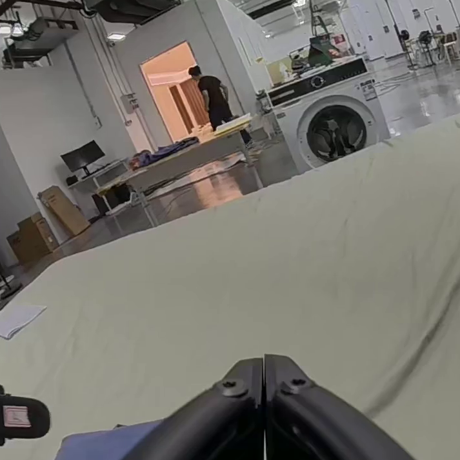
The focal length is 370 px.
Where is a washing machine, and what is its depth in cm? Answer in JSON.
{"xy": [330, 116], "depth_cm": 212.0}
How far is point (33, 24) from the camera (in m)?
4.82
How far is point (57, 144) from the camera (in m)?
5.67
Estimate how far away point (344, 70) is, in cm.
194.9
